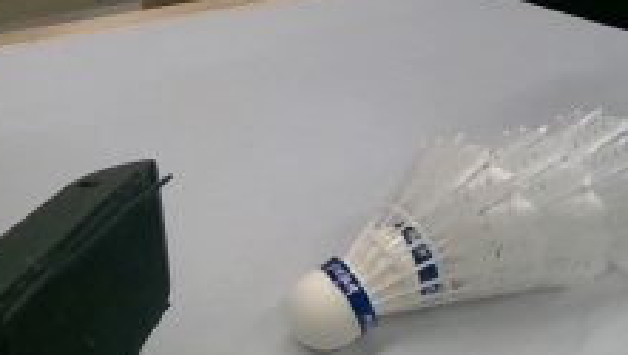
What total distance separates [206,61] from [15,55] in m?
0.124

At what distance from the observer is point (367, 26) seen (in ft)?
1.602

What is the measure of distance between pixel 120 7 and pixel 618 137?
1.509 metres

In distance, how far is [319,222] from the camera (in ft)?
0.867

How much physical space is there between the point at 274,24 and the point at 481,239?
1.108 feet

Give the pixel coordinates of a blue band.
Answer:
(345,285)

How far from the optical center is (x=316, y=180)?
293mm

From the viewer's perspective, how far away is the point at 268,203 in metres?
0.278

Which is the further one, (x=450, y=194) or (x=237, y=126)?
(x=237, y=126)

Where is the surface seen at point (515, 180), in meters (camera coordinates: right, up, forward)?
(0.067, -0.001, 0.198)

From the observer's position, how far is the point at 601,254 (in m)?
0.198

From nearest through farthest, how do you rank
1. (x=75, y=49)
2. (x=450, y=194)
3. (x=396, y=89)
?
(x=450, y=194), (x=396, y=89), (x=75, y=49)

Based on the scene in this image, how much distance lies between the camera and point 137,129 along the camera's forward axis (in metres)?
0.338

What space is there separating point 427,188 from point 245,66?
0.784ft

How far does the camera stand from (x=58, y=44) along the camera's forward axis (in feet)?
1.466

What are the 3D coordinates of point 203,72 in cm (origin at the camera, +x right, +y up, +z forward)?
(-7.0, 6.8, 40.5)

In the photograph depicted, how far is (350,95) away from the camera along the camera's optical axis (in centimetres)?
37.8

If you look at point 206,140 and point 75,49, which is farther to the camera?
point 75,49
